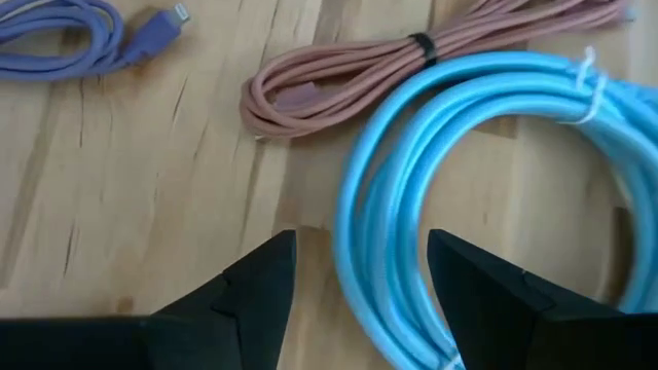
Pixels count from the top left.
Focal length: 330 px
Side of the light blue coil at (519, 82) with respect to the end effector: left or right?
right
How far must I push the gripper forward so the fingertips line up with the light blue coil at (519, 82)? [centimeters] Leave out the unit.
2.7
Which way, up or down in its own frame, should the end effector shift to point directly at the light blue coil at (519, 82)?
up
